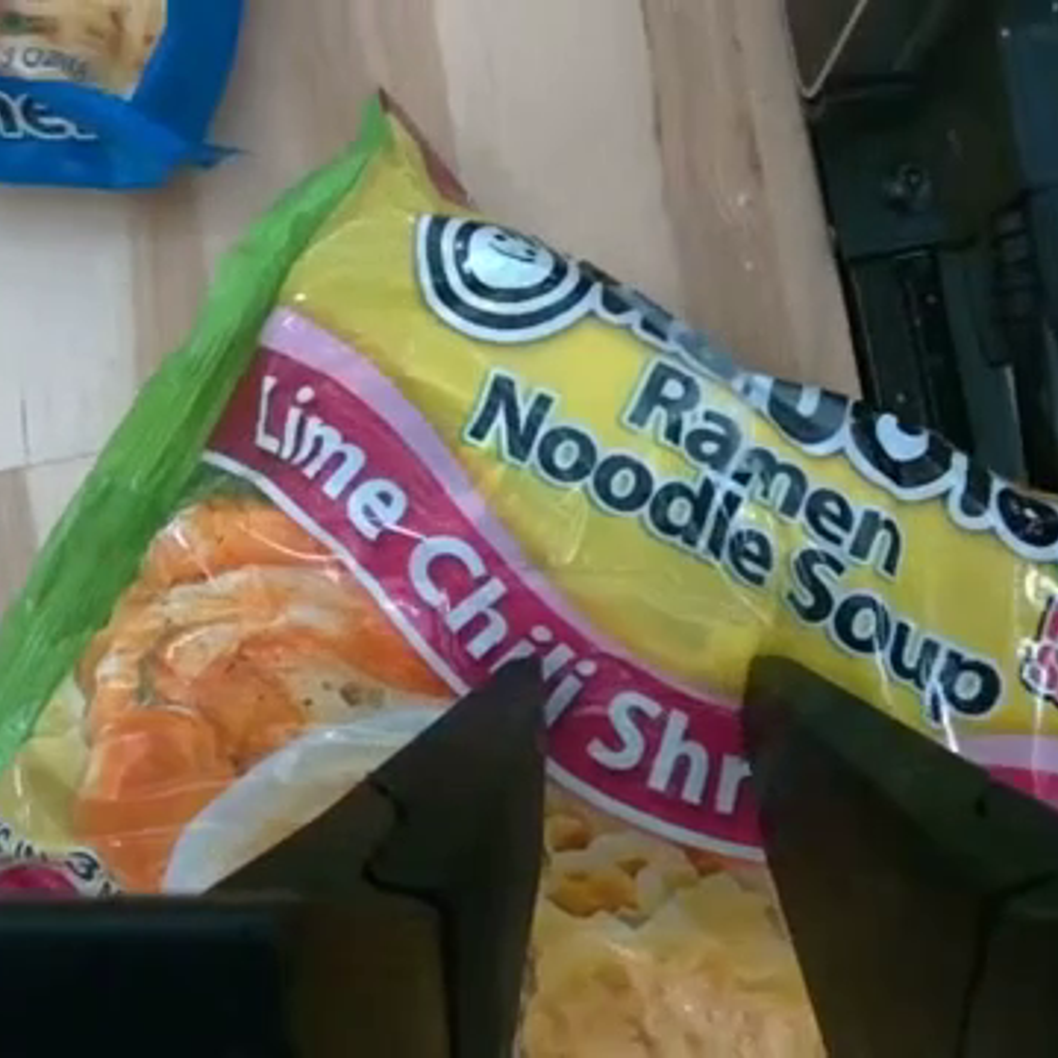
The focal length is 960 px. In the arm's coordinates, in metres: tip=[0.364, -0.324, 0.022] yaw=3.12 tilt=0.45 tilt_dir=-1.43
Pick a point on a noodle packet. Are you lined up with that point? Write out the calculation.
Noodle packet: pixel (454, 471)
Going straight down, the gripper lands at: (661, 704)
Gap right in the image: about -0.023 m
Gap up in the image: about 0.027 m
Image right, in the arm's axes = (cos(yaw), sin(yaw)) = (cos(3.12), sin(3.12)) = (-1.000, 0.022)
Image up, in the arm's axes = (-sin(yaw), cos(yaw)) = (-0.022, -1.000)
Move = gap right * image right + gap up * image up = -0.023 * (-1.000, 0.022) + 0.027 * (-0.022, -1.000) = (0.022, -0.028) m
Goal = tip + move = (0.364, -0.324) + (0.022, -0.028) = (0.386, -0.352) m
Distance to move = sqrt(0.022^2 + (-0.028)^2) = 0.036 m
Lined up (within 0.02 m)? 0.036 >= 0.02, so no
